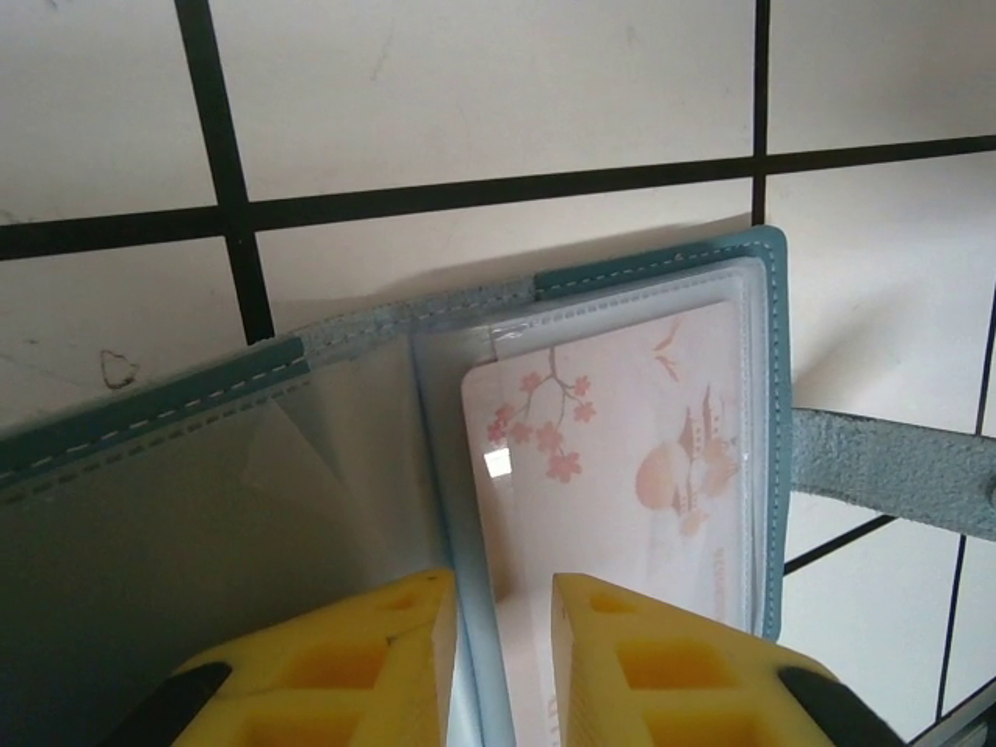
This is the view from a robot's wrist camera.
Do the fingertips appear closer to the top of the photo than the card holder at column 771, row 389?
No.
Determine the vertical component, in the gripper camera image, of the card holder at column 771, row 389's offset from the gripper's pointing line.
Up: 0.015 meters.
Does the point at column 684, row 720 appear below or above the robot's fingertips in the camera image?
Below.
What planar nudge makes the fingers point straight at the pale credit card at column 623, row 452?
Right: 0.020 meters / up: 0.015 meters.
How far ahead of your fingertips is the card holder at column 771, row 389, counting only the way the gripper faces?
Around 0.042 meters.
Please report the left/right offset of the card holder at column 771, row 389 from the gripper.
Right: 0.054 meters.
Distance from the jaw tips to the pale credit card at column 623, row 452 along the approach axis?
Around 0.019 meters.
